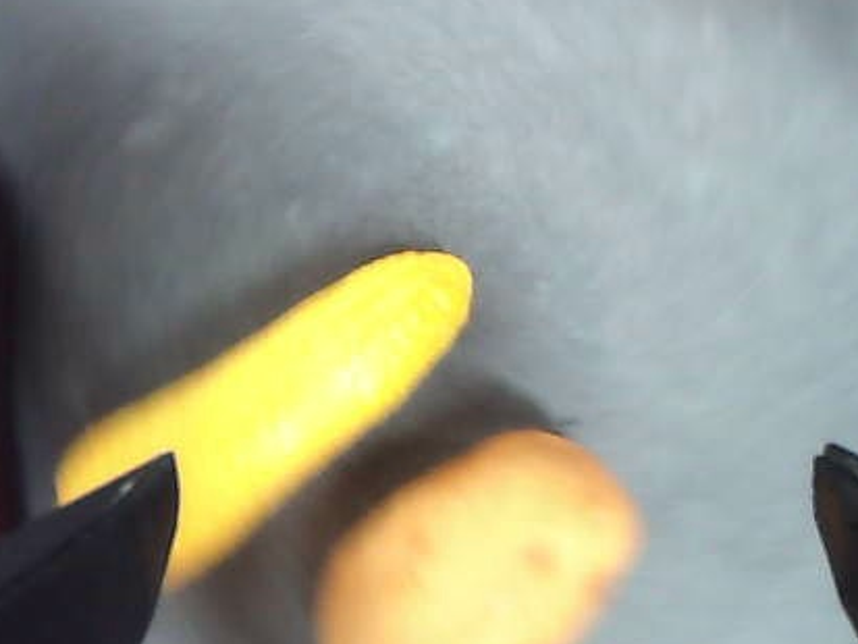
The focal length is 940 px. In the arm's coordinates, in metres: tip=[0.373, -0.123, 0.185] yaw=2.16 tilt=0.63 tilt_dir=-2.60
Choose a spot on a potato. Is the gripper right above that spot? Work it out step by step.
Potato: at (474, 580)
Spot straight below the gripper: (486, 512)
Offset right in the picture ≈ -0.003 m
Offset up in the picture ≈ -0.017 m
Picture right, in the arm's axes = (cos(yaw), sin(yaw)) = (cos(2.16), sin(2.16)) = (-0.556, 0.831)
Picture up, in the arm's axes = (-sin(yaw), cos(yaw)) = (-0.831, -0.556)
Move = offset right × picture right + offset up × picture up = -0.003 × (-0.556, 0.831) + (-0.017) × (-0.831, -0.556) = (0.016, 0.007) m
Goal = tip + move = (0.373, -0.123) + (0.016, 0.007) = (0.389, -0.116) m
Distance to move = √(0.016² + 0.007²) = 0.017 m
Lined up (within 0.02 m)? 0.017 < 0.02, so yes
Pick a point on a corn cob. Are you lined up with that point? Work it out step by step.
Corn cob: at (287, 393)
Spot straight below the gripper: (486, 512)
Offset right in the picture ≈ -0.057 m
Offset up in the picture ≈ 0.034 m
Picture right, in the arm's axes = (cos(yaw), sin(yaw)) = (cos(2.16), sin(2.16)) = (-0.556, 0.831)
Picture up, in the arm's axes = (-sin(yaw), cos(yaw)) = (-0.831, -0.556)
Move = offset right × picture right + offset up × picture up = -0.057 × (-0.556, 0.831) + 0.034 × (-0.831, -0.556) = (0.003, -0.066) m
Goal = tip + move = (0.373, -0.123) + (0.003, -0.066) = (0.376, -0.189) m
Distance to move = √(0.003² + (-0.066)²) = 0.066 m
Lined up (within 0.02 m)? 0.066 ≥ 0.02, so no
